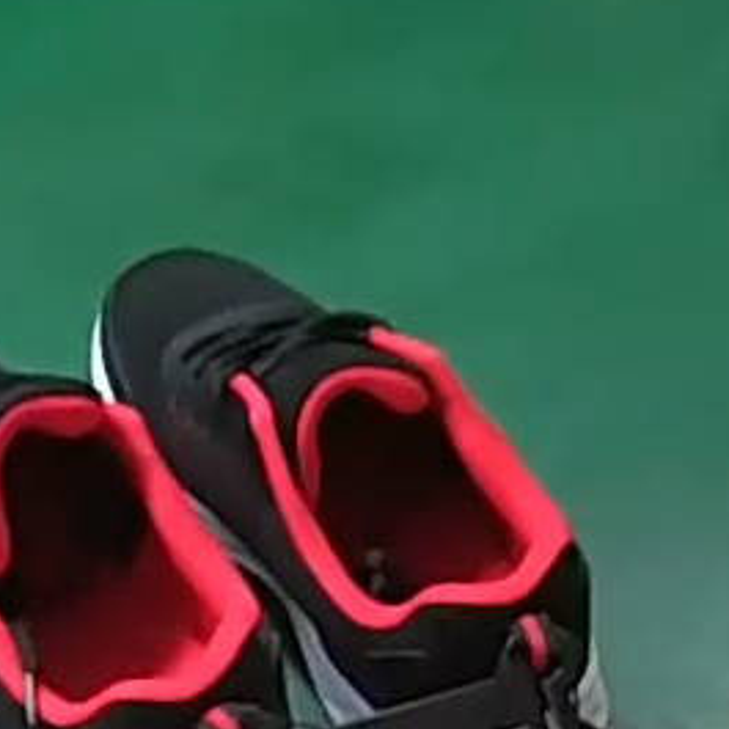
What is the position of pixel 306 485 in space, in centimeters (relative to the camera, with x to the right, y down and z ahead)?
(-1.7, 3.6, 49.3)

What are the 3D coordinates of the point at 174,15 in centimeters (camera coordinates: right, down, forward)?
(-9.4, -17.2, 83.9)

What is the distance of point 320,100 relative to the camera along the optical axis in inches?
31.73

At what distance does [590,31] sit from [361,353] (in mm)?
375

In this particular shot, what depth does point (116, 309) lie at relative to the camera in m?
0.600

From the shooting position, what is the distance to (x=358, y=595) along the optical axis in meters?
0.466

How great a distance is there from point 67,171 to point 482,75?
0.677 feet

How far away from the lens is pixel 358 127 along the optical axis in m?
0.796

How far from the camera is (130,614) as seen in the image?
50.7 centimetres

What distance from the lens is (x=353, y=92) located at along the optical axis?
31.92 inches

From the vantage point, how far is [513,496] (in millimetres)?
491

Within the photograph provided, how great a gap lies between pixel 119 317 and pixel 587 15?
34.6 centimetres

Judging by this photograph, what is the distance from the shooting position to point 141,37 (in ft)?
2.713

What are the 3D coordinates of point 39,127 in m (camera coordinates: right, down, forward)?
(-0.150, -0.109, 0.779)

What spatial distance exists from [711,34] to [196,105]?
0.250 m

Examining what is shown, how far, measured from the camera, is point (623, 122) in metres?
0.793
